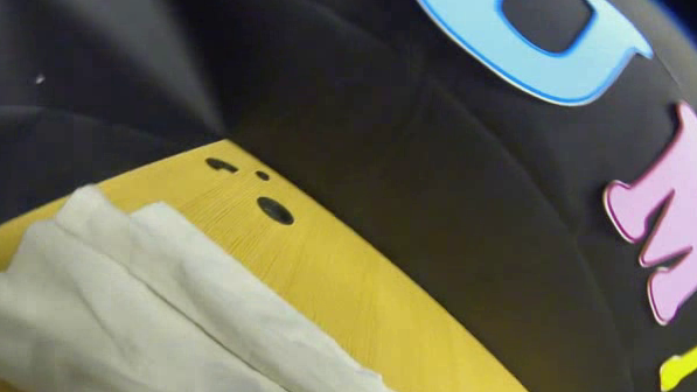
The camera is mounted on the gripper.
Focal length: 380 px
Prompt: i need the depth for pixel [37, 228]
a: 0.165 m
b: 0.095 m
Response: a

Prompt: Can you tell how far pixel [113, 120] is from the camera?
a: 0.485 m
b: 1.821 m
c: 0.940 m
d: 0.250 m
Response: a

Prompt: Check which of pixel [200, 149] and pixel [327, 291] is farther from the camera.
a: pixel [200, 149]
b: pixel [327, 291]
Response: a

Prompt: Using depth, how far is pixel [436, 361] from pixel [37, 228]?
a: 0.473 m
b: 0.115 m
c: 0.233 m
Response: a

